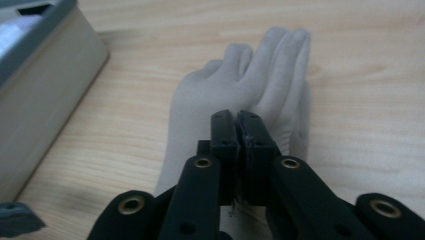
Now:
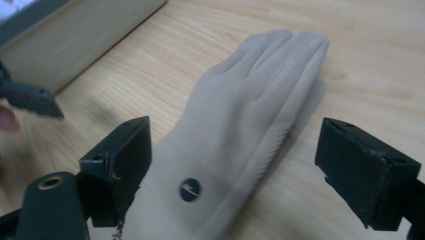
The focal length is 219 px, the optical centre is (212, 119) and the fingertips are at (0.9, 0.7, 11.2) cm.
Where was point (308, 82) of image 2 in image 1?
[302, 76]
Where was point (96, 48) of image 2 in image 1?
[48, 130]
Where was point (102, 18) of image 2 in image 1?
[46, 95]
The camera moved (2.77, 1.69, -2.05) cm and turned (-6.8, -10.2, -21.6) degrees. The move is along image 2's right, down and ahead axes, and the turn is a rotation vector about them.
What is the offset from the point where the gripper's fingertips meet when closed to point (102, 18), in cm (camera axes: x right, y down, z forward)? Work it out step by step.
Same point in image 1: (46, 95)
Lens distortion: small
Without the rotation = (46, 95) rotated by (6.8, 10.2, 21.6) degrees = (118, 24)
Parallax in x = 118 − 102 = 16 px
Pixels from centre = 118 − 212 = -94 px
Depth = (focal length × move right − pixels from centre × move ahead) ÷ parallax = (219 × 2.77 − (-94) × (-2.05)) ÷ 16 = (606.63 − 192.7) ÷ 16 = 413.93 ÷ 16 = 25.9 cm
Right of the camera ≈ -13.1 cm
Down from the camera ≈ -12.2 cm
Offset = (right, down, depth) − fingertips = (-13.1, -12.2, 25.9) − (0.9, 0.7, 11.2) = (-14.0, -12.9, 14.7) cm
If I closed now, would that point be between the fingertips? no
